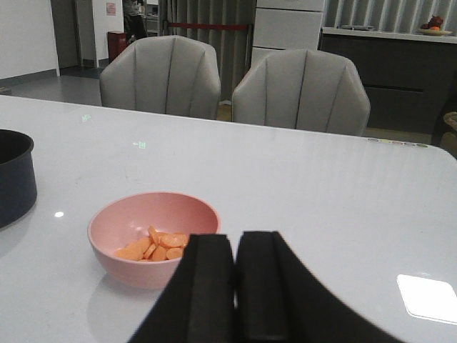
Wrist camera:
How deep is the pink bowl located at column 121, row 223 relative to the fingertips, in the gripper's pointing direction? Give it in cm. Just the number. 26.5
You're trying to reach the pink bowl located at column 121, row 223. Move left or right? left
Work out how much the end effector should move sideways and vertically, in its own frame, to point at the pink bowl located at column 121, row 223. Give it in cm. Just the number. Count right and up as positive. (-12.8, -14.0)
